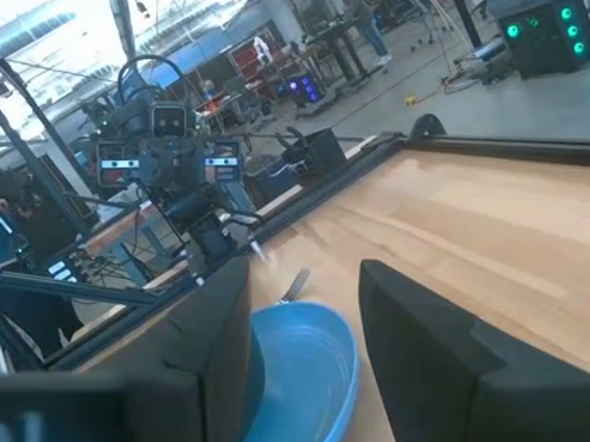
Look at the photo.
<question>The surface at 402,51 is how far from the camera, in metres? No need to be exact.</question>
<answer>4.68 metres.</answer>
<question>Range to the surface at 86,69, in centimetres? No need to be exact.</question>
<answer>393 centimetres.</answer>
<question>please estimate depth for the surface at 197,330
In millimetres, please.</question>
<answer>70 millimetres.</answer>
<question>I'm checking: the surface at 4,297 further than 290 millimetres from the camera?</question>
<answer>Yes.</answer>
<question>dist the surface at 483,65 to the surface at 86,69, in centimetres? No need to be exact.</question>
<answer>339 centimetres.</answer>
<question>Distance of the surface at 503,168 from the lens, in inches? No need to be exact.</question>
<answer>22 inches.</answer>
